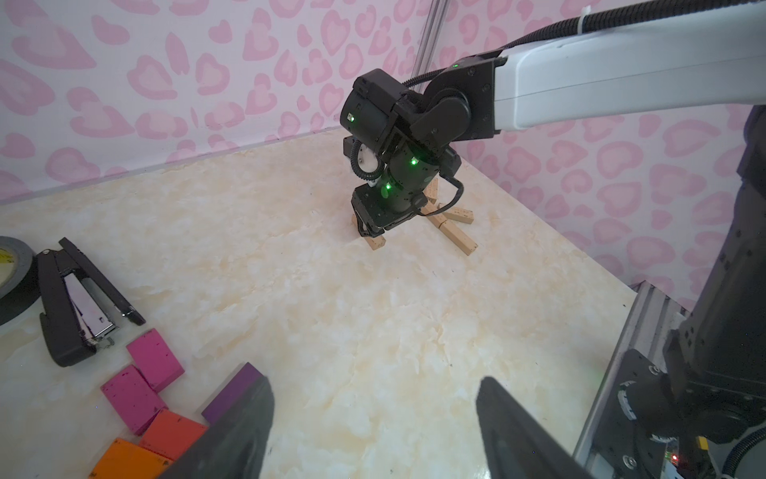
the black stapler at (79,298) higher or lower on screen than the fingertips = higher
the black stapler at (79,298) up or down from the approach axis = down
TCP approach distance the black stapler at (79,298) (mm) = 179
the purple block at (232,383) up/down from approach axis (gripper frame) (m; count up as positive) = -0.179
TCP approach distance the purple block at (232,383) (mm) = 133
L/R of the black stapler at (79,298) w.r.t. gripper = left
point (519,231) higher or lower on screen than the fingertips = higher
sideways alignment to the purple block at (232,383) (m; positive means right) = -0.156
